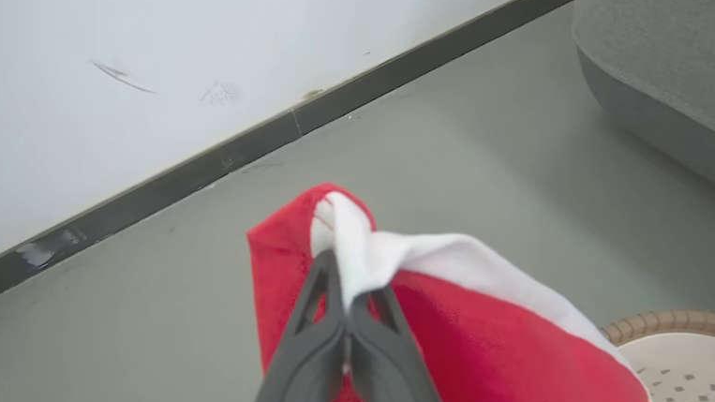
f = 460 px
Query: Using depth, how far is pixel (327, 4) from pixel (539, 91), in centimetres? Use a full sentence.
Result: Pixel (539, 91) lies at a distance from pixel (327, 4) of about 30.0 cm.
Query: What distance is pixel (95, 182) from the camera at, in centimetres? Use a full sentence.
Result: Pixel (95, 182) sits 53.9 cm from the camera.
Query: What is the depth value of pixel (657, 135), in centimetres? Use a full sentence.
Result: Along the camera's viewing axis, pixel (657, 135) is 42.9 cm out.
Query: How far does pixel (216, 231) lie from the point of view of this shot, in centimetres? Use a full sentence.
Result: The camera sees pixel (216, 231) at a depth of 55.4 cm.
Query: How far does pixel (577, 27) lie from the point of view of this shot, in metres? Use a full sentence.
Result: Pixel (577, 27) has a depth from the camera of 0.456 m.
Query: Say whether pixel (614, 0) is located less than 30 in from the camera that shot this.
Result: Yes
